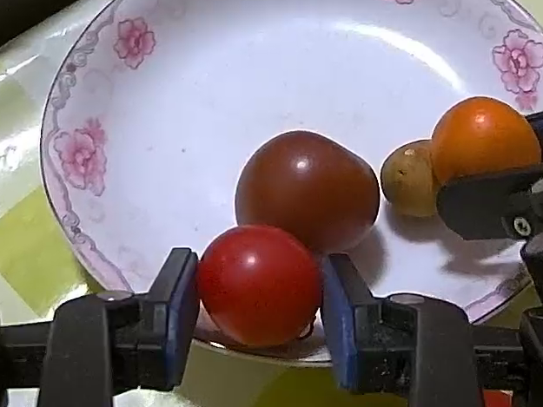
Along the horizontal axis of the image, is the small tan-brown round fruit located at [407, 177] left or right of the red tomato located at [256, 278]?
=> Right
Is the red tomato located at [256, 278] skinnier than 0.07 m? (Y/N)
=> Y
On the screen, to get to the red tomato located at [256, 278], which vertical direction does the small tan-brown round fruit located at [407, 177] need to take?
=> Down
